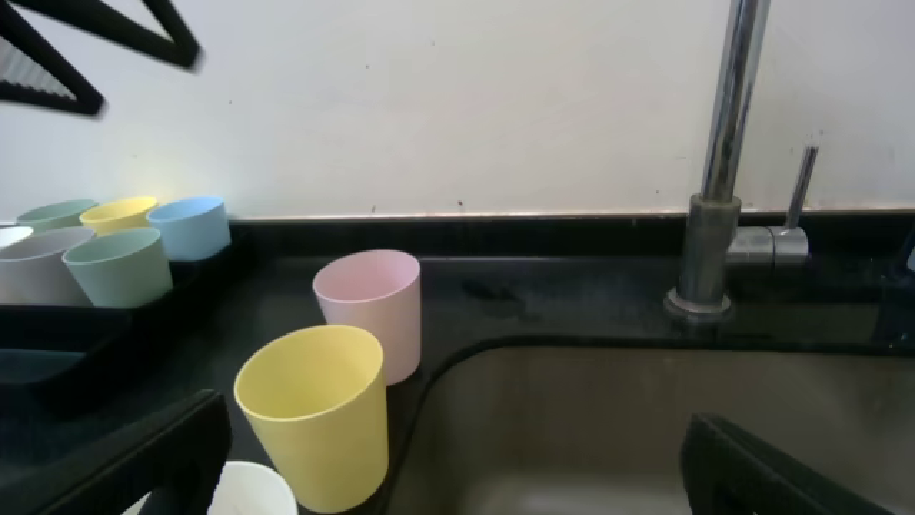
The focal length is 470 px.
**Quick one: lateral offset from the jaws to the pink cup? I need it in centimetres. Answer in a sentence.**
It comes to 5.8 cm to the left.

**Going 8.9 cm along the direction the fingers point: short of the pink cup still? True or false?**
True

